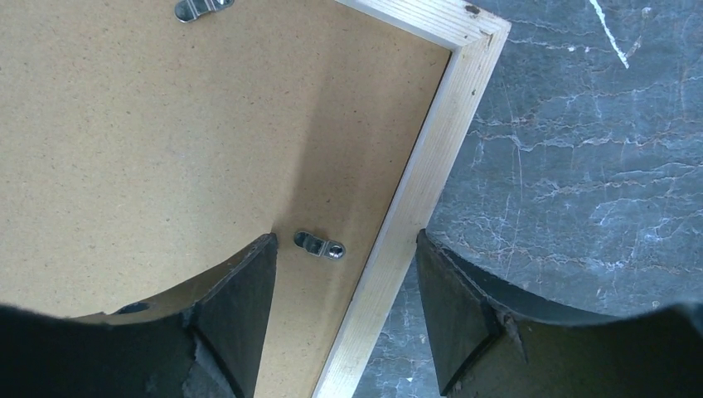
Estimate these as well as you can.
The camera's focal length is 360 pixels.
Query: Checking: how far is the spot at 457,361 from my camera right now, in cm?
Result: 9.1 centimeters
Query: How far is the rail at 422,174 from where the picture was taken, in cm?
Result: 14.6 centimeters
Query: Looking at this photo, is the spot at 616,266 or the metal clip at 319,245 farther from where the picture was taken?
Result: the spot at 616,266
